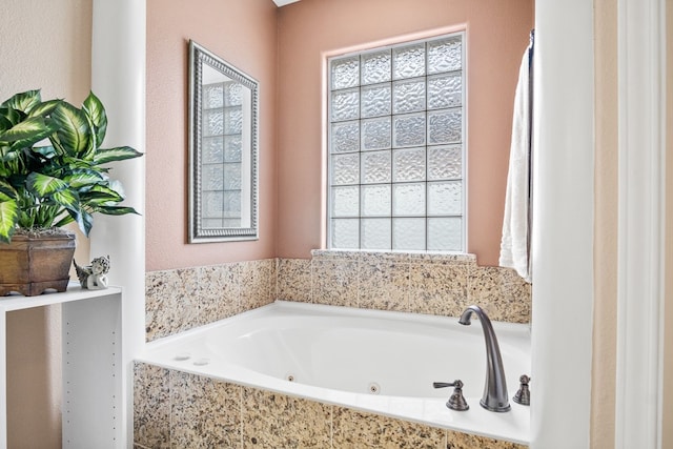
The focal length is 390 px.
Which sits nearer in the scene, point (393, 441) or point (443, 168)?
point (393, 441)

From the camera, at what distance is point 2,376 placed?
3.35 feet

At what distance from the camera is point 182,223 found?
6.71 feet

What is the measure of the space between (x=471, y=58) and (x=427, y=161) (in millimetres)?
647

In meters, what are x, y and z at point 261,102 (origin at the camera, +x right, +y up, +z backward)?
(-0.51, 0.82, -2.64)

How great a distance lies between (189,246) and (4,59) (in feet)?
3.51

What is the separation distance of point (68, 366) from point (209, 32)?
1.80 metres

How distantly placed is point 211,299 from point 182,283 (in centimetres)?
24

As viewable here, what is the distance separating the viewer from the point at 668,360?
2.44ft

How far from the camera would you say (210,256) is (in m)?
2.22

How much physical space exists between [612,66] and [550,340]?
0.62 meters

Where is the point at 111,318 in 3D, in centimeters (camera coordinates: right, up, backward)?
(-81, -34, -141)

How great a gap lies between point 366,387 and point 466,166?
1.40m

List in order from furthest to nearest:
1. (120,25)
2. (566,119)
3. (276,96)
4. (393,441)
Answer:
(276,96) > (120,25) > (393,441) > (566,119)

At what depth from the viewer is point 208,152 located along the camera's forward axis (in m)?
2.18

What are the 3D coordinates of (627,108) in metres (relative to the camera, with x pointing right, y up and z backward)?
(0.57, 0.23, -0.77)

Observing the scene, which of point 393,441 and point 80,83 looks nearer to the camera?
point 393,441

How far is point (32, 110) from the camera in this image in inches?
41.6

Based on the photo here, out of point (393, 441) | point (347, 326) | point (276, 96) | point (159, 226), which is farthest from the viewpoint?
point (276, 96)

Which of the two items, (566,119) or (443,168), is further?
(443,168)

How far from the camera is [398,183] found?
2.61 m

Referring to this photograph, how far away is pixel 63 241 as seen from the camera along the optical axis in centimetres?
122

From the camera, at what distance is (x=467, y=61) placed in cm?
233
